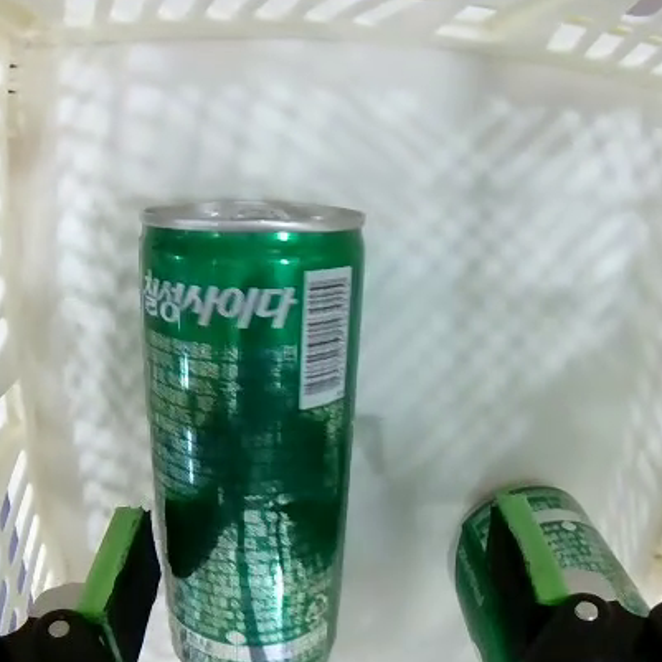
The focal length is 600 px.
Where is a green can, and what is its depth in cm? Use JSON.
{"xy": [251, 283], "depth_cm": 11.4}
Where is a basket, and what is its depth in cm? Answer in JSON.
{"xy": [585, 139], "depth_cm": 16.1}
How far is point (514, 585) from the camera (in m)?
0.114
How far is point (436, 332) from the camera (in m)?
0.176
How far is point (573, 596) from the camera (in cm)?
9.6
